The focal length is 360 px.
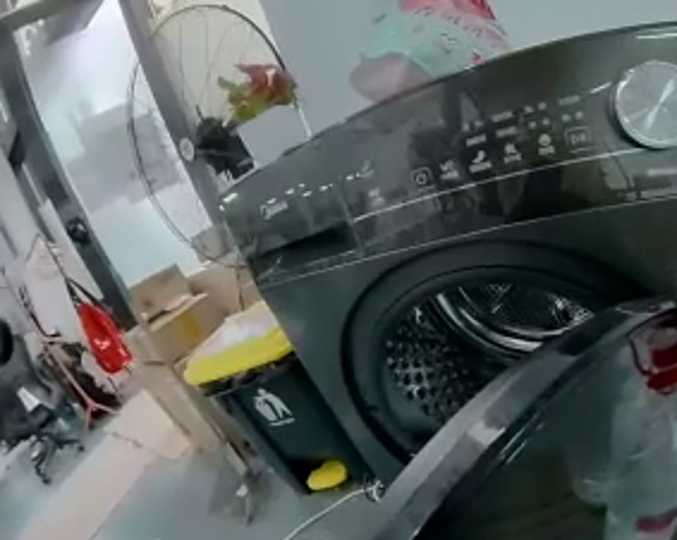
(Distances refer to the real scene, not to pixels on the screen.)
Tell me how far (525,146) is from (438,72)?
134 mm

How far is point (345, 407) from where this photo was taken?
0.547 meters

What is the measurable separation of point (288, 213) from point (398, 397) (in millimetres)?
297

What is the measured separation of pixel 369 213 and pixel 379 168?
4.6cm

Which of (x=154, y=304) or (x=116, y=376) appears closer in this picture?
(x=154, y=304)

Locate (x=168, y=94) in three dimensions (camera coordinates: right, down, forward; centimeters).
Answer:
(-88.1, -91.4, 186.4)

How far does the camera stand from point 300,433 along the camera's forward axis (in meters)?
0.926

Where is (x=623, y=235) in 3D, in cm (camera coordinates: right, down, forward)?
(22.7, -4.3, 24.3)

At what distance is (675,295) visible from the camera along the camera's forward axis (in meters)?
0.229

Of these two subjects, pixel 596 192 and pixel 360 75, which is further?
pixel 360 75

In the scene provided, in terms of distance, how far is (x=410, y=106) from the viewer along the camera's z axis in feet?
1.008

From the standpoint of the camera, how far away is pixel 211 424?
1.166 metres

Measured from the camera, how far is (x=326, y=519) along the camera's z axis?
87.4 centimetres

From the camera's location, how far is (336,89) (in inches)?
19.03

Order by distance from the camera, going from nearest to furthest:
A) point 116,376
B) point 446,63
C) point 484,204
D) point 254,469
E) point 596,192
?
point 596,192
point 484,204
point 446,63
point 254,469
point 116,376

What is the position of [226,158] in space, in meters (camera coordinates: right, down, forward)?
(-0.336, -0.334, 1.130)

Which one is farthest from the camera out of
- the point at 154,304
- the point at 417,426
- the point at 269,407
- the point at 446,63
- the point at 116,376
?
the point at 116,376

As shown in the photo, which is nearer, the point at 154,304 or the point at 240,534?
the point at 240,534

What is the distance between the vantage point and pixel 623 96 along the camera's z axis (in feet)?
0.677

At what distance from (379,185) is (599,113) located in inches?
7.75

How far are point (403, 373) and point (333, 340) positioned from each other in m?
0.108

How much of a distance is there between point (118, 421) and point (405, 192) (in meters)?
2.885

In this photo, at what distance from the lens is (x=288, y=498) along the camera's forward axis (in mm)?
1019
